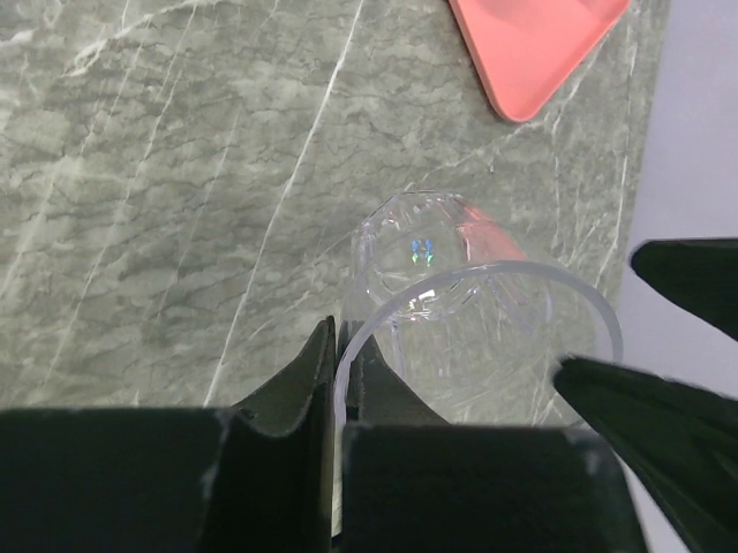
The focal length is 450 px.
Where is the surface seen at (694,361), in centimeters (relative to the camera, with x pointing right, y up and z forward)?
(37.6, -9.4, 51.2)

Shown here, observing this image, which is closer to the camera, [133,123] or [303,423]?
[303,423]

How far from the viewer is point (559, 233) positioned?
435 millimetres

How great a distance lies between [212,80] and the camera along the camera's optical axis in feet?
0.738

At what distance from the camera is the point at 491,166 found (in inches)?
14.13

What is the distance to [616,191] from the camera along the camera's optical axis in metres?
0.483

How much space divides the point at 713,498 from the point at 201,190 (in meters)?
0.232

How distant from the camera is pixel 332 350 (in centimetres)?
11.8

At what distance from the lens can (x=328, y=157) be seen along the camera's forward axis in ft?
0.891

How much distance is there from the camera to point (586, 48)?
0.382 meters

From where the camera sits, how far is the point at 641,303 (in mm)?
535

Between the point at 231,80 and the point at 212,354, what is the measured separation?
14.8 cm

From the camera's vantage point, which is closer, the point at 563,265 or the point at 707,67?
the point at 563,265

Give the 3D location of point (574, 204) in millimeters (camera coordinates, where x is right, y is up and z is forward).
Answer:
(203, 73, 440)

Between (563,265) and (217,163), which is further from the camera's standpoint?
(563,265)

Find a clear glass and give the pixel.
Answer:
[461, 300]

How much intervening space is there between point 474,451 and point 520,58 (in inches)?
15.01
